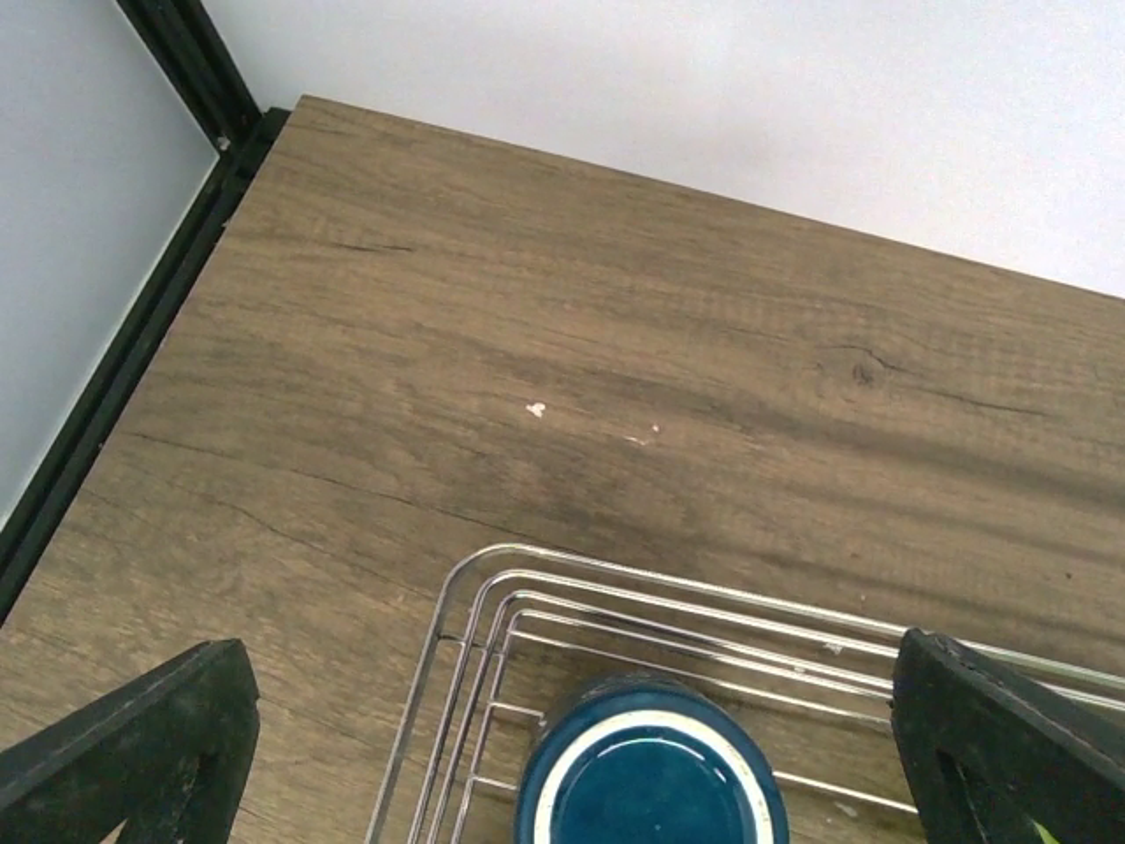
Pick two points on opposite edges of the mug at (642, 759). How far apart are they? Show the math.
Actual span ≈ 7.1 cm
Endpoints: (529, 759), (765, 759)
Apparent span = 765 - 529 = 236 px
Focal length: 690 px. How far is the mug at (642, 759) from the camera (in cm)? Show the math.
Distance = focal length * actual span / apparent span = 690 * 7.1 / 236 = 20.8 cm
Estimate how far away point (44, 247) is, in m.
0.369
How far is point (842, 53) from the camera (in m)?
0.310
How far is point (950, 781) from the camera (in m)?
0.081
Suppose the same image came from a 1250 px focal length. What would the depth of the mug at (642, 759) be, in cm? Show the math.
Distance = focal length * actual span / apparent span = 1250 * 7.1 / 236 = 37.6 cm
